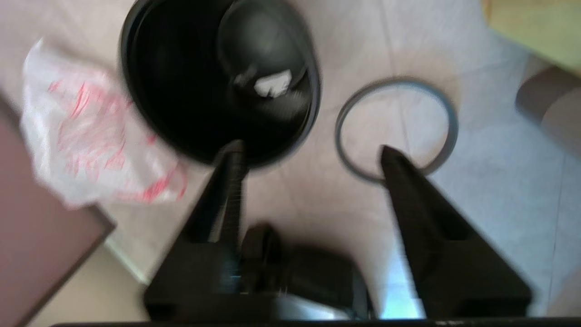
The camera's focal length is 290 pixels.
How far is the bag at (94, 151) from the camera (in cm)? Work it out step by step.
Actual size ≈ 35.5 cm
Edge pixels: (25, 62), (134, 202)
Size in the image = √((134 - 25)² + (202 - 62)²) = 177 px
Distance = focal length · actual size / size in the image = 290 · 35.5 / 177 = 58.2 cm
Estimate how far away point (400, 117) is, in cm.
61.1
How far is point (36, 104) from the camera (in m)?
0.590
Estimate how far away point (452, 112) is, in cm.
57.6
